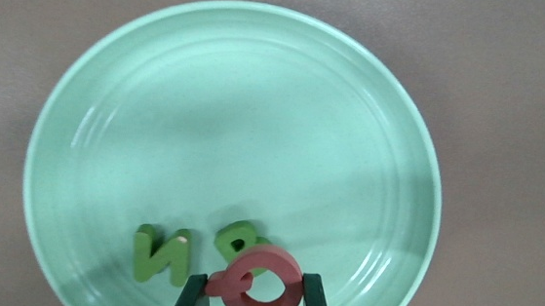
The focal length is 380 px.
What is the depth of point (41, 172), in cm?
17.7
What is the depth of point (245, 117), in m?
0.188
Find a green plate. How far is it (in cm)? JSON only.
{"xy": [211, 115], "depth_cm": 18.8}
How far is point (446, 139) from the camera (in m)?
0.196
